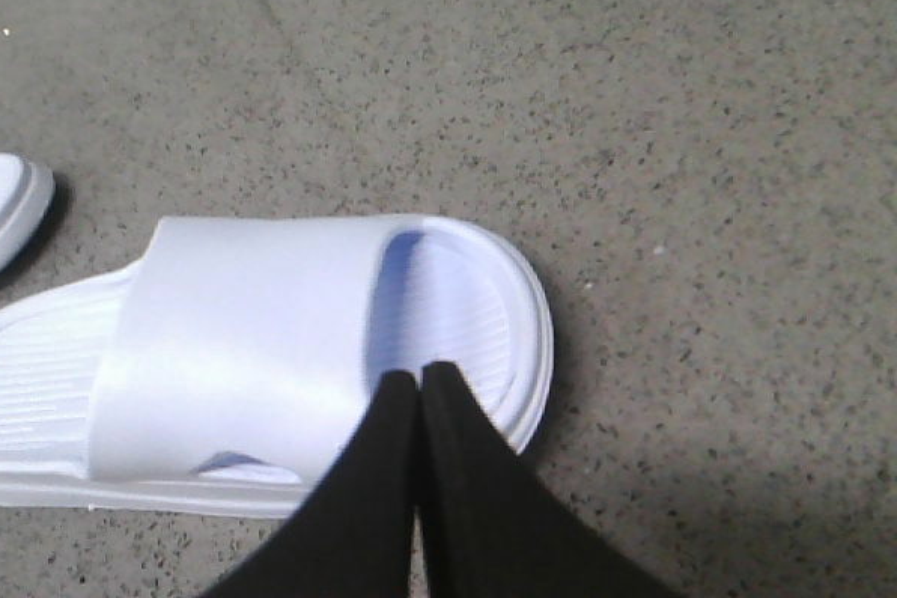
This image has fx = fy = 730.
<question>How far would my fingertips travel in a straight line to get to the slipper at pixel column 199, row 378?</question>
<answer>10.9 centimetres</answer>
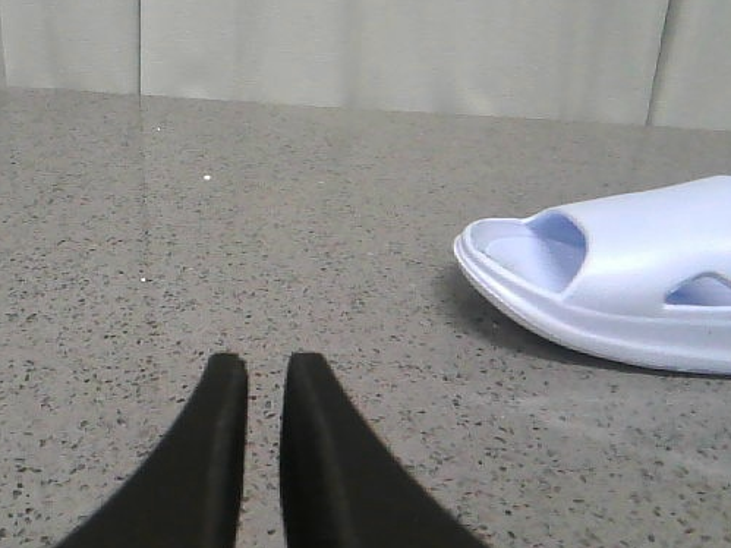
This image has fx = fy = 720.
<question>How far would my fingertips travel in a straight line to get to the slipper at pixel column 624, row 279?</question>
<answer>21.2 centimetres</answer>
